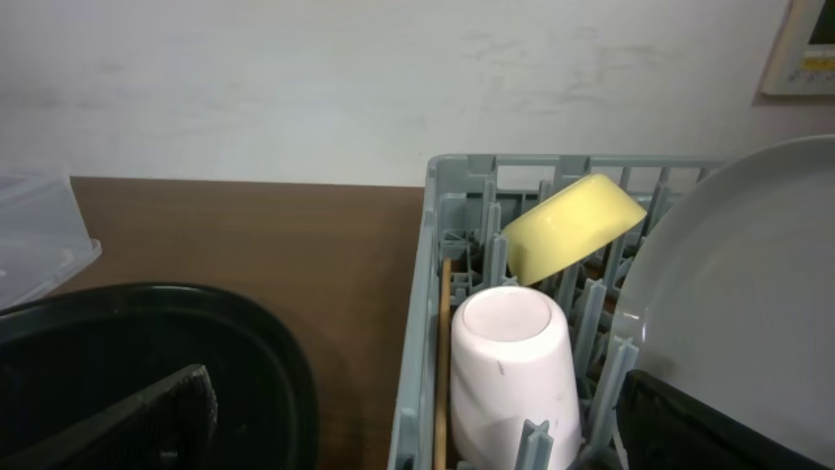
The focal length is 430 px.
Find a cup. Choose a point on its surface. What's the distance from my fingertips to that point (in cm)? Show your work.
Where the fingertips would meet: pixel (412, 389), depth ~ 9.5 cm
Cup: pixel (512, 372), depth ~ 19.9 cm
Forward = object depth - fingertip depth = 19.9 - 9.5 = 10.4 cm
Right of the fingertips ~ 4.7 cm
Down from the fingertips ~ 3.1 cm
Total distance = sqrt(forward**2 + right**2 + down**2) = sqrt(10.4**2 + 4.7**2 + 3.1**2) = 11.8 cm
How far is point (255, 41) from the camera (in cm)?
56.3
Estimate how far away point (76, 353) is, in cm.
34.2
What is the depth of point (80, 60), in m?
0.606
